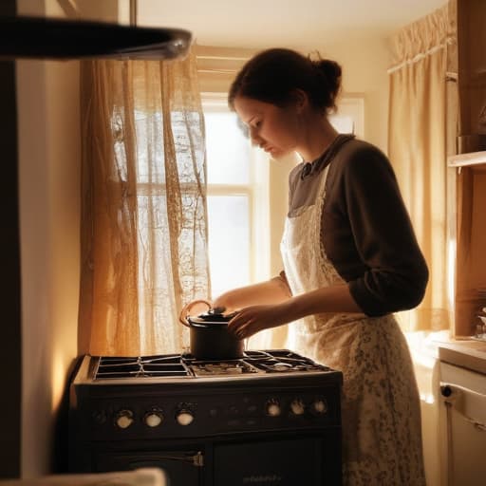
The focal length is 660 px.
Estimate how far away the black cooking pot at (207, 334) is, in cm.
167.9
